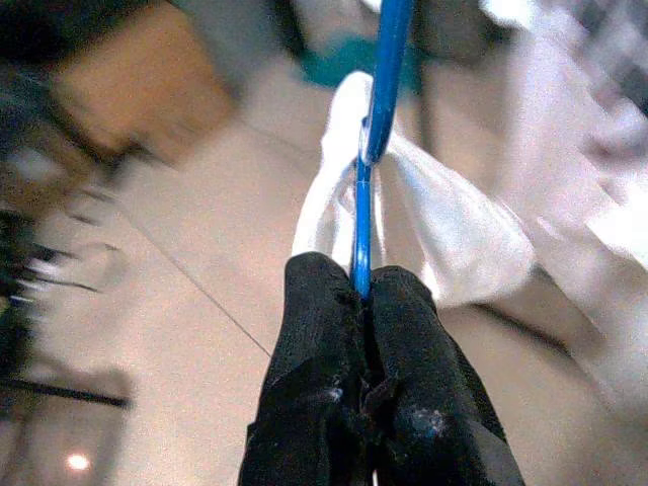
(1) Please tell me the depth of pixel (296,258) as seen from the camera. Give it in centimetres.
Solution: Looks like 9.9 cm.
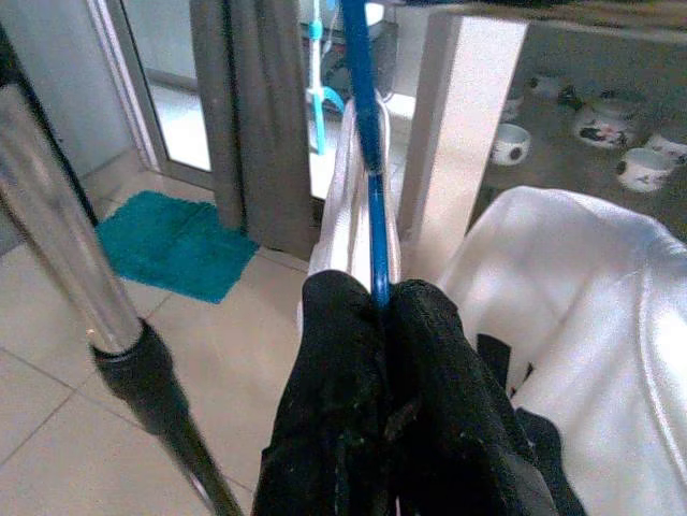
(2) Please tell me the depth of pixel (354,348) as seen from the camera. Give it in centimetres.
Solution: Looks like 7.0 cm.
